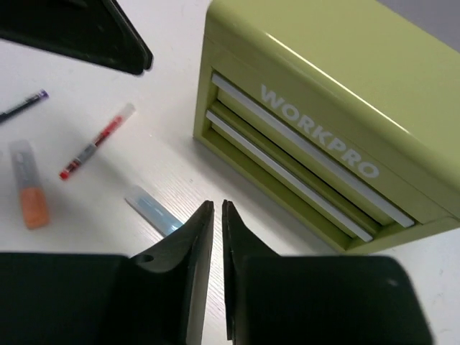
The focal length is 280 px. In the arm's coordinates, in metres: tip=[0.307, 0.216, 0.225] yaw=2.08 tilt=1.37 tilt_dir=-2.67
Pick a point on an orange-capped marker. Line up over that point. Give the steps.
Orange-capped marker: pixel (36, 215)
Spot straight below the gripper: (194, 271)
Error right in the image ≈ -0.185 m
Error up in the image ≈ 0.052 m
Image right, in the arm's axes = (cos(yaw), sin(yaw)) = (cos(2.08), sin(2.08)) = (-0.487, 0.873)
Image up, in the arm's axes = (-sin(yaw), cos(yaw)) = (-0.873, -0.487)
Move = error right * image right + error up * image up = -0.185 * (-0.487, 0.873) + 0.052 * (-0.873, -0.487) = (0.045, -0.187) m
New position = tip + move = (0.307, 0.216) + (0.045, -0.187) = (0.352, 0.029) m
Distance to move = sqrt(0.045^2 + (-0.187)^2) = 0.192 m
Lined up before moving (within 0.02 m)? 0.192 >= 0.02, so no
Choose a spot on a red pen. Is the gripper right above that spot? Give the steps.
Red pen: pixel (126, 111)
Spot straight below the gripper: (194, 271)
Error right in the image ≈ -0.115 m
Error up in the image ≈ 0.219 m
Image right, in the arm's axes = (cos(yaw), sin(yaw)) = (cos(2.08), sin(2.08)) = (-0.487, 0.873)
Image up, in the arm's axes = (-sin(yaw), cos(yaw)) = (-0.873, -0.487)
Move = error right * image right + error up * image up = -0.115 * (-0.487, 0.873) + 0.219 * (-0.873, -0.487) = (-0.135, -0.207) m
New position = tip + move = (0.307, 0.216) + (-0.135, -0.207) = (0.172, 0.009) m
Distance to move = sqrt((-0.135)^2 + (-0.207)^2) = 0.247 m
Lined up (within 0.02 m)? 0.247 >= 0.02, so no
